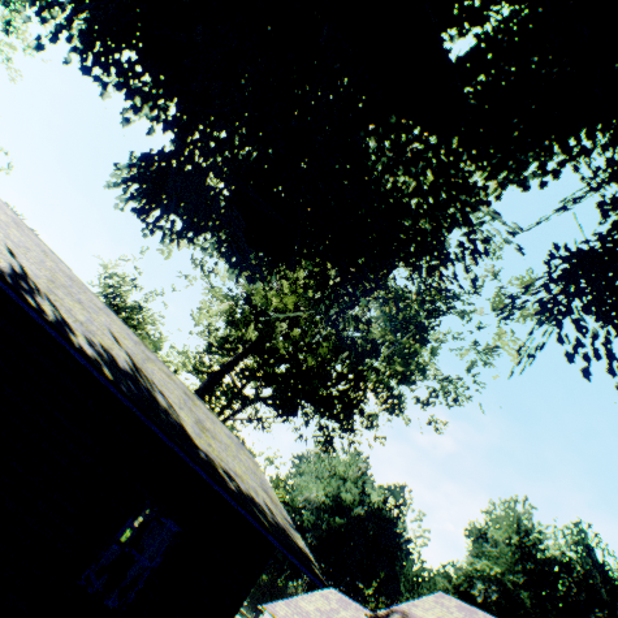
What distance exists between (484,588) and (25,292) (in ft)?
208

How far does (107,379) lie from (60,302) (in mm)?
2264

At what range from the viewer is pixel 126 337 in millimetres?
11330

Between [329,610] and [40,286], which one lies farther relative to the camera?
[329,610]

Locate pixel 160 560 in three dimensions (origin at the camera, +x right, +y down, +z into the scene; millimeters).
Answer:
(-2828, 4747, 8007)

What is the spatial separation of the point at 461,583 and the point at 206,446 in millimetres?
59660

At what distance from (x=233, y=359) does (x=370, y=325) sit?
8.02 metres

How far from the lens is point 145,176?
33.8 ft

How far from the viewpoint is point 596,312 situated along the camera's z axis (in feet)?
26.4

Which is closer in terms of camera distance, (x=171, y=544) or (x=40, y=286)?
(x=40, y=286)

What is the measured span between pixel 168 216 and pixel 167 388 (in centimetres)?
548

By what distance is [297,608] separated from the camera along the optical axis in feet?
110

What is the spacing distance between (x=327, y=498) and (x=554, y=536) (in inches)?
1386

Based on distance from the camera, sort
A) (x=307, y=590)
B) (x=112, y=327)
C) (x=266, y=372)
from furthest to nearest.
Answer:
(x=307, y=590) > (x=266, y=372) > (x=112, y=327)

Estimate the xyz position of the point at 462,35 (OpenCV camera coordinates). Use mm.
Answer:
(3931, -7041, 10560)

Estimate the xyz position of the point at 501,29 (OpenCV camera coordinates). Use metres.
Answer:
(4.75, -6.95, 10.20)

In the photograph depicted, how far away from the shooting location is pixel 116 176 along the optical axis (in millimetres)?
9866

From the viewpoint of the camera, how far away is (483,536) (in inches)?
2476

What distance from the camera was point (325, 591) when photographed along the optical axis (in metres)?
36.6

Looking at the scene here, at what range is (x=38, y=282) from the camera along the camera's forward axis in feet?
25.0

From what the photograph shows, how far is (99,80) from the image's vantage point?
26.2ft

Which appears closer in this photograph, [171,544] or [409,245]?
[171,544]

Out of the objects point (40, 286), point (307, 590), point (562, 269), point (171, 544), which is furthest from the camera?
point (307, 590)
